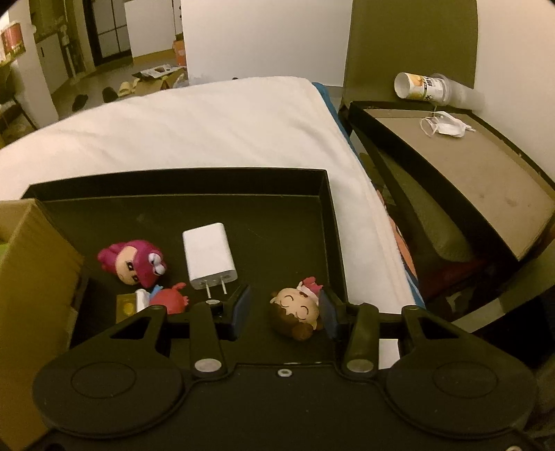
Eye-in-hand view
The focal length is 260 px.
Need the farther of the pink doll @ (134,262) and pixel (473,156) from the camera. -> Pixel (473,156).
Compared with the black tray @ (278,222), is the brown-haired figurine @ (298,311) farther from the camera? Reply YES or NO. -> NO.
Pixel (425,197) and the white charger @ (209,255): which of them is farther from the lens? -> Pixel (425,197).
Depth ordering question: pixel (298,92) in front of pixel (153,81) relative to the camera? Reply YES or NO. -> YES.
